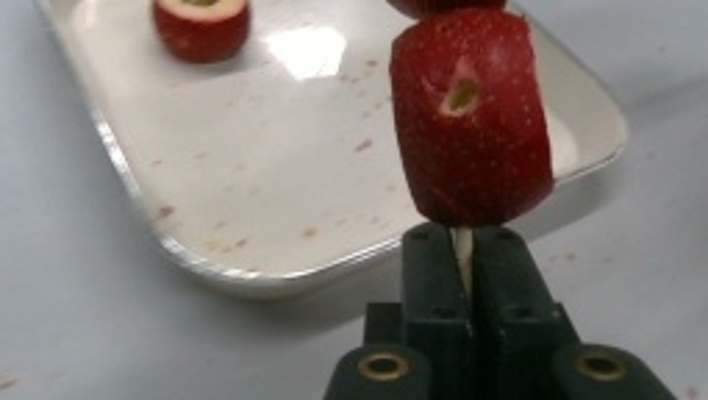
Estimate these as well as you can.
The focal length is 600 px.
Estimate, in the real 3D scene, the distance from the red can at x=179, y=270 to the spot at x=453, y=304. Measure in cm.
not found
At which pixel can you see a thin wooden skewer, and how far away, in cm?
x=465, y=248, 9.1 centimetres
